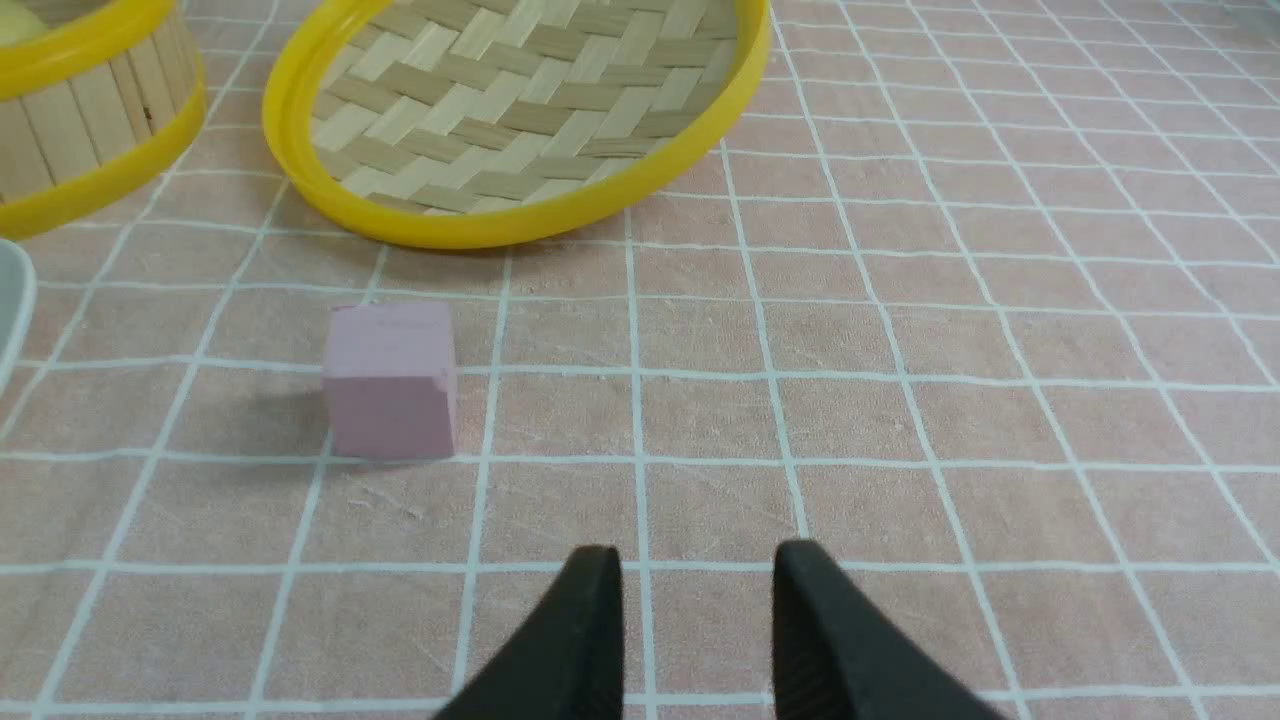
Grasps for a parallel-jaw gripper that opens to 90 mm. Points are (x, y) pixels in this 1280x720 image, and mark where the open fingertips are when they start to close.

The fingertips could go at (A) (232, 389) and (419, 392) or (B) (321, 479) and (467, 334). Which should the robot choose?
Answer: B

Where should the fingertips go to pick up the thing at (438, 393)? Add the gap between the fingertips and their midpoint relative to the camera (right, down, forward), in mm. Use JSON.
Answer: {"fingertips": [[306, 402], [492, 397]], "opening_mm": 58, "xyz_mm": [-82, 8, 289]}

